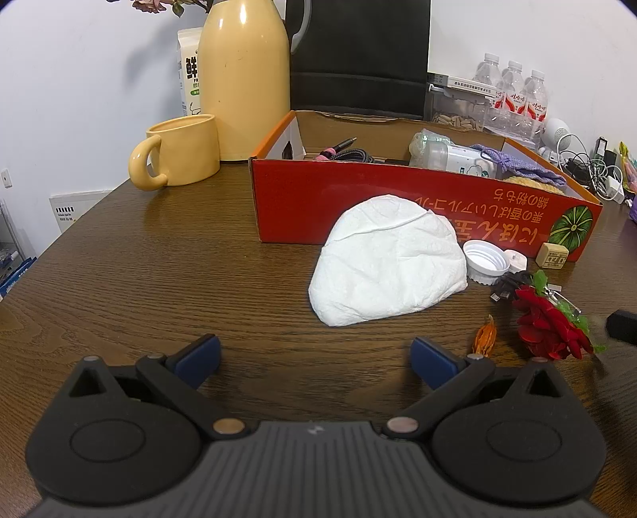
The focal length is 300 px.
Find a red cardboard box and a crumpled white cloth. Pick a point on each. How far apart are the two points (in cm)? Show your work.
Red cardboard box: pixel (315, 199), depth ≈ 20.7 cm
Crumpled white cloth: pixel (386, 259), depth ≈ 18.2 cm
Gap across the image ≈ 6.2 cm
Depth gap = 20.7 - 18.2 = 2.5 cm
Distance = sqrt(gap across the image^2 + depth gap^2) = sqrt(6.2^2 + 2.5^2) = 6.7 cm
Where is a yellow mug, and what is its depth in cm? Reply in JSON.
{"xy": [179, 155], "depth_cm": 32.0}
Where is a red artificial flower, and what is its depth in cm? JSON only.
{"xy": [550, 327], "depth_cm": 12.2}
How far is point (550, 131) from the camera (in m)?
0.470
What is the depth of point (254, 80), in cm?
34.0
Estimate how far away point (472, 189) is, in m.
0.191
